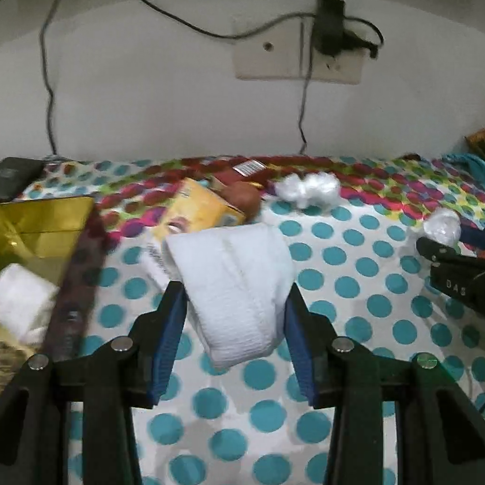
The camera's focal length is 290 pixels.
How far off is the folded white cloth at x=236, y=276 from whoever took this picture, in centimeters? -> 10.6 centimeters
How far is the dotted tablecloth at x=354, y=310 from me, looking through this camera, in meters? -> 0.219 meters
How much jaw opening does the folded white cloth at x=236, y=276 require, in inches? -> 1.7 inches
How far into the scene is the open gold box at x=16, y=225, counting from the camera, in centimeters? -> 28.1 centimeters
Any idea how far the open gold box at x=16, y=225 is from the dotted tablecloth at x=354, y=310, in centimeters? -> 38.0 centimeters
